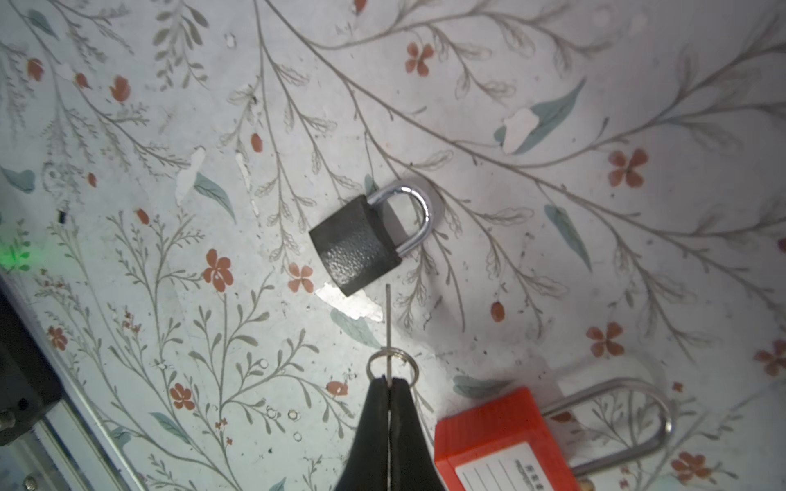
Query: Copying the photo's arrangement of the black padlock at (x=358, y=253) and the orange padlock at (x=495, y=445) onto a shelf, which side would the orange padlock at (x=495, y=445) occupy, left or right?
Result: right
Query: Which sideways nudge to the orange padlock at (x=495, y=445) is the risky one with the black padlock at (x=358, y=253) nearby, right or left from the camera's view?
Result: left
